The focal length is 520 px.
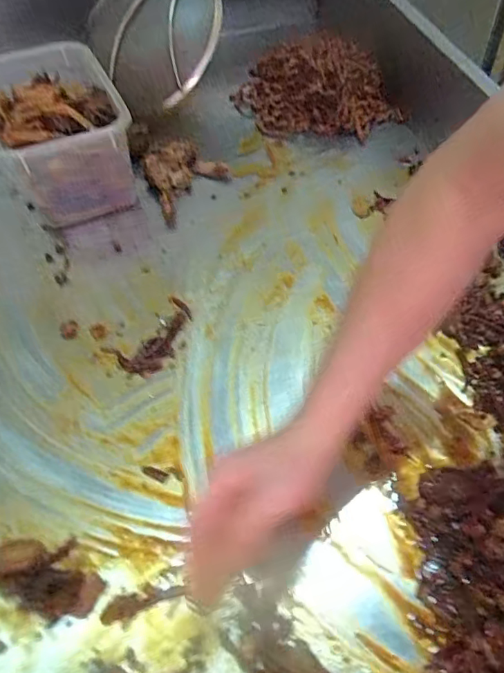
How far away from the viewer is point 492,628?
38.6 centimetres

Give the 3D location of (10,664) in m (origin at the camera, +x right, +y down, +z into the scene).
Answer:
(-0.182, 0.254, 0.429)

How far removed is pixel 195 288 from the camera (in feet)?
2.042

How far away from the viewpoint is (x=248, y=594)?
0.449 metres

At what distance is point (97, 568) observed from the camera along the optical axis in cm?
46.5

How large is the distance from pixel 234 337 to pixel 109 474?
18.8cm

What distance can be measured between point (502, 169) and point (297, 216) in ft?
1.258

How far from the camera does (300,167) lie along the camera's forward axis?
0.731 meters

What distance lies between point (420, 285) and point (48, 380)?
40.0 centimetres

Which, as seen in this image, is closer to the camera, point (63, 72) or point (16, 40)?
point (63, 72)

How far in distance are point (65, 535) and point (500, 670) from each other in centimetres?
37.6

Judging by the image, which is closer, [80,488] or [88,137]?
[80,488]

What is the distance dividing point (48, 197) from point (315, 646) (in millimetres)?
558

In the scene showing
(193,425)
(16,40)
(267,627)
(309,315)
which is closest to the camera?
(267,627)

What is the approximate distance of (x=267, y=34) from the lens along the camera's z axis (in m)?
0.897

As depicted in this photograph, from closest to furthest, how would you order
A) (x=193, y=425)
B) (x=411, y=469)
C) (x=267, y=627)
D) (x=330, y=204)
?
1. (x=267, y=627)
2. (x=411, y=469)
3. (x=193, y=425)
4. (x=330, y=204)

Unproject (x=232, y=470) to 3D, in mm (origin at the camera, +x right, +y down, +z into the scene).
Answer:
(-11, 94, 366)

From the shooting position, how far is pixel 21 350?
0.584 meters

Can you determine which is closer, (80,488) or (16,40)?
(80,488)

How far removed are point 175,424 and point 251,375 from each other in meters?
0.093

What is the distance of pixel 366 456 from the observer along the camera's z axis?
1.662 feet

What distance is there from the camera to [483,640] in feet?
1.261

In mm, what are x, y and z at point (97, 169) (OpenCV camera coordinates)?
(-175, -196, 640)
